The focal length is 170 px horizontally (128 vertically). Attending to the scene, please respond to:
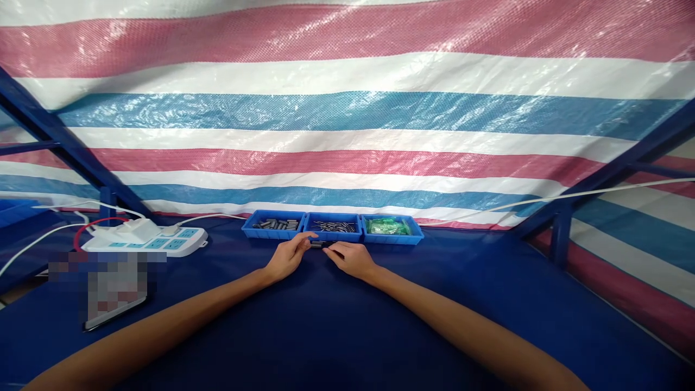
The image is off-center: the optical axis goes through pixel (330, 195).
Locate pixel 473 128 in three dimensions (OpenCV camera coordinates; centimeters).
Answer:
(27.5, -17.0, 32.6)

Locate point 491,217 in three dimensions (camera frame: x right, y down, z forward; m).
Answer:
(0.468, 0.087, 0.495)

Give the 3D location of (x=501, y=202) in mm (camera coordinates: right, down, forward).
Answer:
(461, 28, 458)

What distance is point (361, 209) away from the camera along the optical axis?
47.7 cm

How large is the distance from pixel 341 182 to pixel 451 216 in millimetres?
357

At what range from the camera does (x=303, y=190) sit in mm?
452

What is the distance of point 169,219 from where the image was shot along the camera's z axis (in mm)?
557

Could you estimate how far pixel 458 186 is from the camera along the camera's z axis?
42.1 cm

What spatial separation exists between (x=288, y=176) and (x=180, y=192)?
0.328 m

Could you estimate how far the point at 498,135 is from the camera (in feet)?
1.082

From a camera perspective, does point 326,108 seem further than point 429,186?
No

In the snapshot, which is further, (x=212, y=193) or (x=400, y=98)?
(x=212, y=193)

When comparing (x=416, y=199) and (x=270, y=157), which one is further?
(x=416, y=199)

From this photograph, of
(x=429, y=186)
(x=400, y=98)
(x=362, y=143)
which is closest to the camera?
(x=400, y=98)

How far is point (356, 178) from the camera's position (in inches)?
16.28

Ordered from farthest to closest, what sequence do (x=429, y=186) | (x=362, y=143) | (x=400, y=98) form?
(x=429, y=186)
(x=362, y=143)
(x=400, y=98)

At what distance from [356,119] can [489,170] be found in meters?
0.347

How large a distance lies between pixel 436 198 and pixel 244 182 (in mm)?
486

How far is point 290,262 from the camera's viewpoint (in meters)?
0.319

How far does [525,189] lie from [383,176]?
1.191 ft

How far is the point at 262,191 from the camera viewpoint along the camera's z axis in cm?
44.9

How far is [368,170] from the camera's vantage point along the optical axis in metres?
0.397

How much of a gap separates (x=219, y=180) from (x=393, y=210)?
471 millimetres
